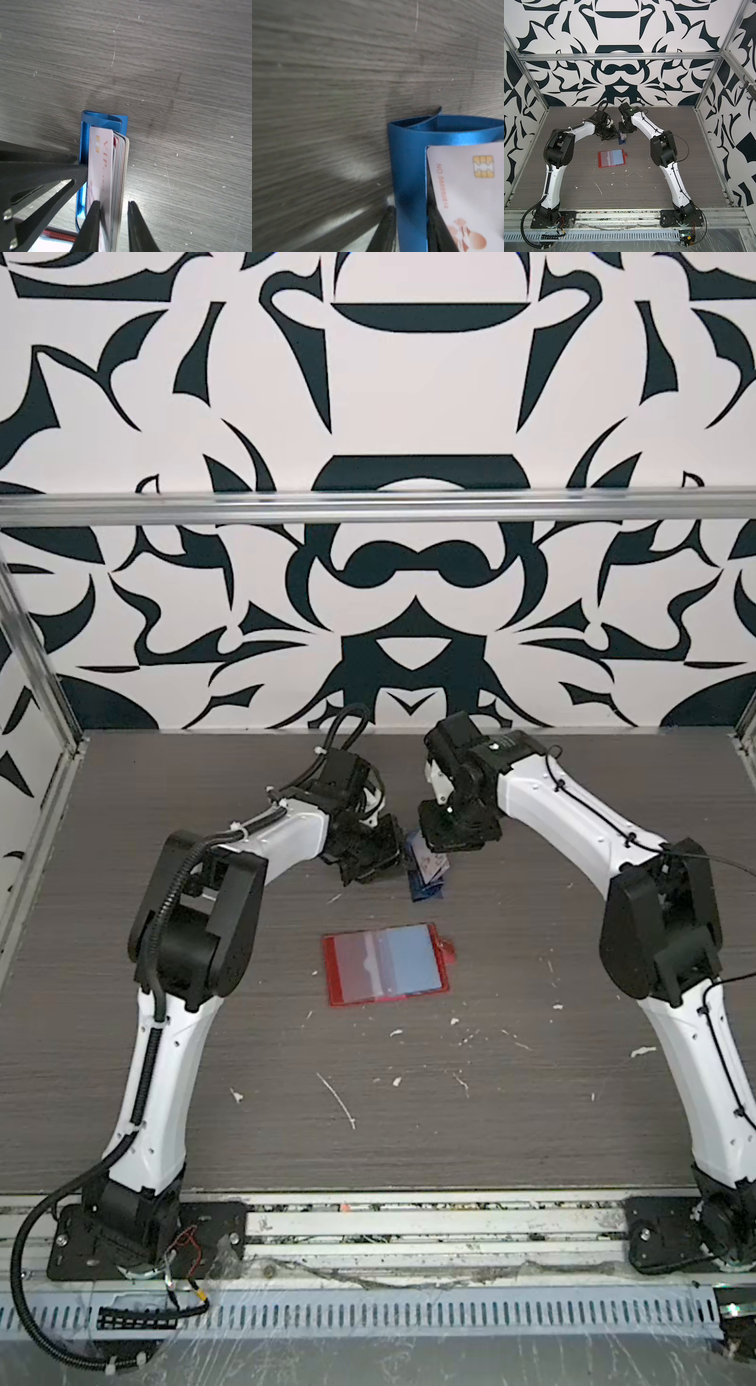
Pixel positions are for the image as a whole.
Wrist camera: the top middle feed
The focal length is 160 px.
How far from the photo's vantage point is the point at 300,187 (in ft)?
0.24

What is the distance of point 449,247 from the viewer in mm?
59

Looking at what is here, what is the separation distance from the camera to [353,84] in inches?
2.87

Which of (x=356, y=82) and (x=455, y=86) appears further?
(x=455, y=86)

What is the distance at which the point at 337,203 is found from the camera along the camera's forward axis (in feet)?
0.27

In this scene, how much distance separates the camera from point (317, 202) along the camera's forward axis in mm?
78

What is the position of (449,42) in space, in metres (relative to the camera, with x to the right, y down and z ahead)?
(0.046, -0.050, 0.095)

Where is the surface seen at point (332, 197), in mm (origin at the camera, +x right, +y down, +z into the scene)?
(-21, 32, 81)

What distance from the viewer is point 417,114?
0.314ft

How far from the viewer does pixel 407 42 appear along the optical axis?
8.1cm

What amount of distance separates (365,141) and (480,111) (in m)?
0.12

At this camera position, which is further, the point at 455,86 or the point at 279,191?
the point at 455,86

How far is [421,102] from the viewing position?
95mm

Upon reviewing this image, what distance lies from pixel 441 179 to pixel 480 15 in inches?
4.51

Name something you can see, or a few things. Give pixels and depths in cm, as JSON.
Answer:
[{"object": "blue rack", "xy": [408, 157], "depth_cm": 7.5}]

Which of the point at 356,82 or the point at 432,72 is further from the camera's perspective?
the point at 432,72

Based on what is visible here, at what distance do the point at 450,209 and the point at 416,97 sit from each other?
6.0 centimetres

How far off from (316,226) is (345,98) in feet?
0.19
